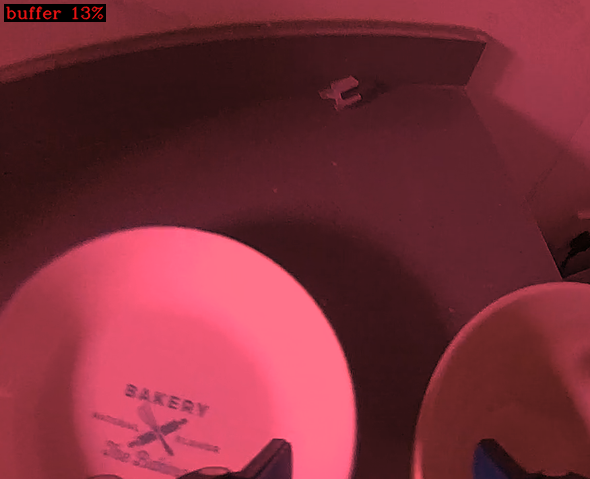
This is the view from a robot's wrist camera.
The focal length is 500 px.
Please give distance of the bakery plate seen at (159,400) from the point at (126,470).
About 4 centimeters apart.
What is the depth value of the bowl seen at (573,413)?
The depth is 21 centimeters.
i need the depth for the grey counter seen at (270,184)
Its depth is about 29 centimeters.
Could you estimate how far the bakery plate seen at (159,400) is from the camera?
It's about 21 centimeters away.
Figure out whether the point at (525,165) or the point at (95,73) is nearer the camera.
The point at (95,73) is closest.
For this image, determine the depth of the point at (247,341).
That's 22 centimeters.
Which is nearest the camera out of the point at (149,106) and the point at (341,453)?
The point at (341,453), it seems.
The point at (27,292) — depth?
It's about 21 centimeters away.
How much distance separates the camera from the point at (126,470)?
19 centimeters or so.
